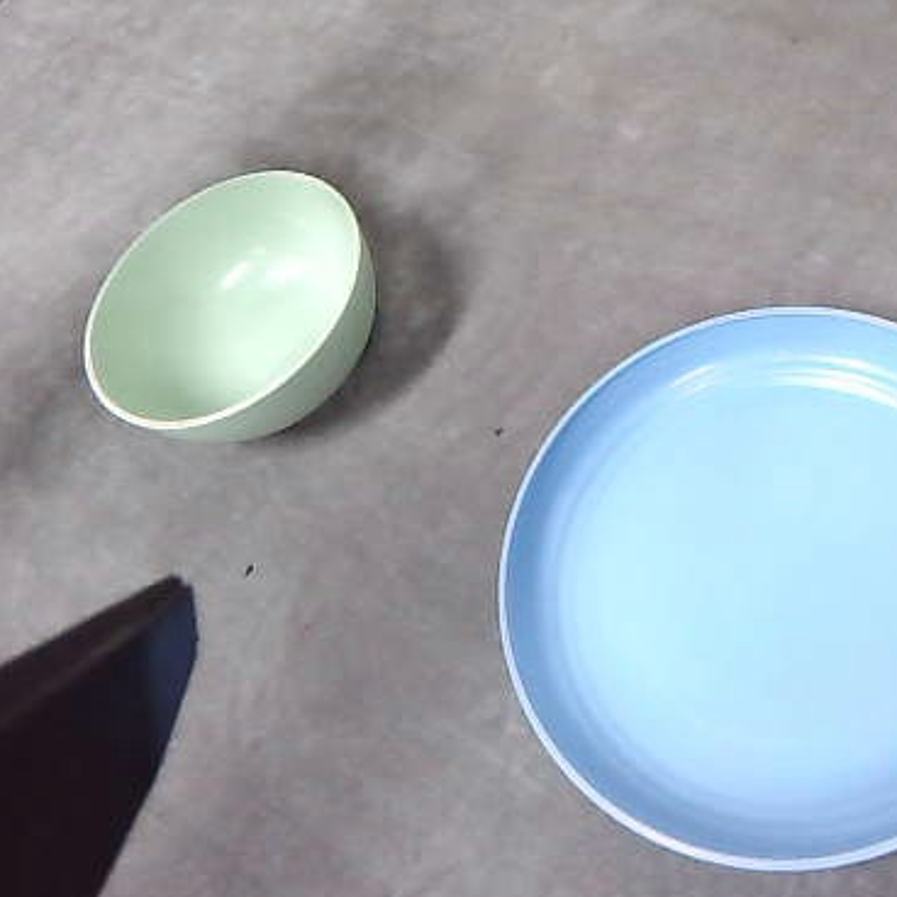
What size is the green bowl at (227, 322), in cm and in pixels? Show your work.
Real span ≈ 13.5 cm
Opposite edges: (130, 420), (347, 203)
Span in the image = sqrt((347 - 130)^2 + (420 - 203)^2) = 307 px
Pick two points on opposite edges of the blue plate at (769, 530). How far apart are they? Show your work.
Real span ≈ 19.8 cm
Opposite edges: (690, 853), (876, 319)
Span in the image = sqrt((876 - 690)^2 + (853 - 319)^2) = 565 px
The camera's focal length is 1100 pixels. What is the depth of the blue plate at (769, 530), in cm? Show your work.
Depth = focal length * real span / span in the image = 1100 * 19.8 / 565 = 38.5 cm
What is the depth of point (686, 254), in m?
0.488
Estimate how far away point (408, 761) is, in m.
0.406
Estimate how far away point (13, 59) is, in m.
0.739
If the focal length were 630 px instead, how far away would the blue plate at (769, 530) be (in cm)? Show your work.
Depth = focal length * real span / span in the image = 630 * 19.8 / 565 = 22.1 cm
